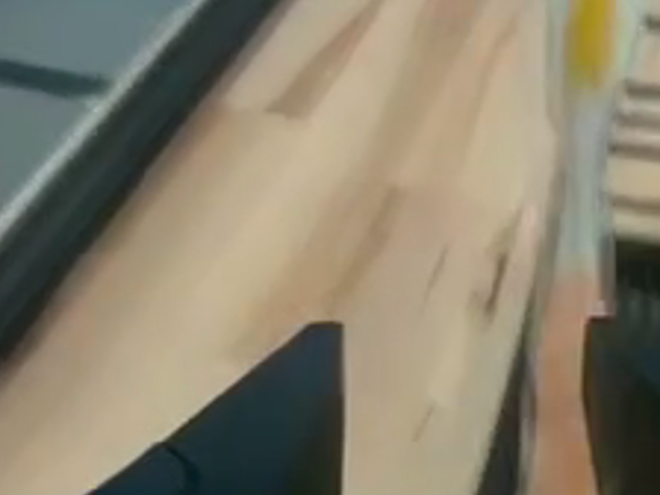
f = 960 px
Question: Report the depth value at the spot at (360, 322). Answer in mm. Leave out the unit.
Answer: 317

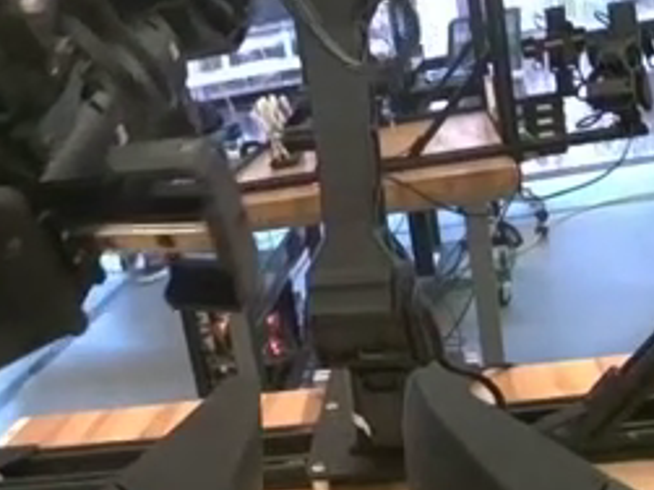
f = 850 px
Question: Report the depth value at the spot at (22, 345). Answer in mm. Leave out the unit.
Answer: 258

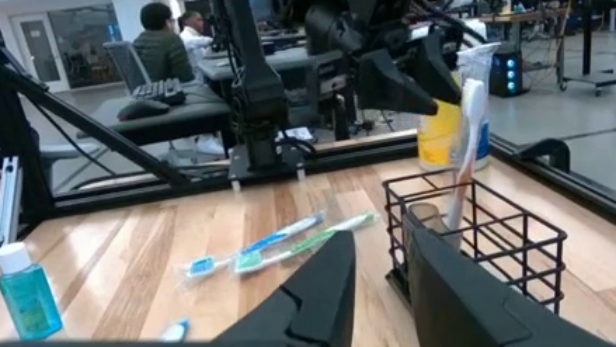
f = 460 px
Question: Report the depth value at the spot at (61, 318). Answer in mm. Leave out the unit.
Answer: 465

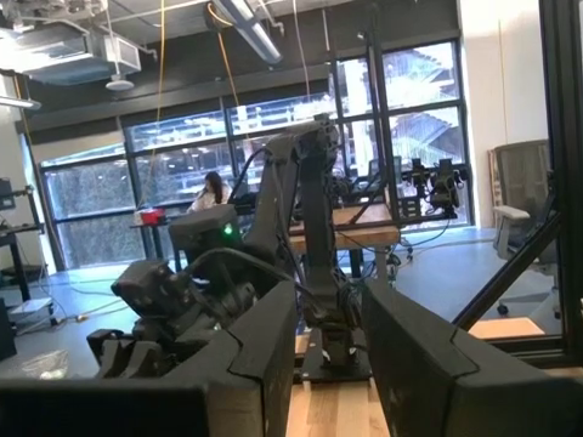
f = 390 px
Question: Report the depth value at the spot at (259, 128). Answer in mm. Leave out the unit.
Answer: 4587

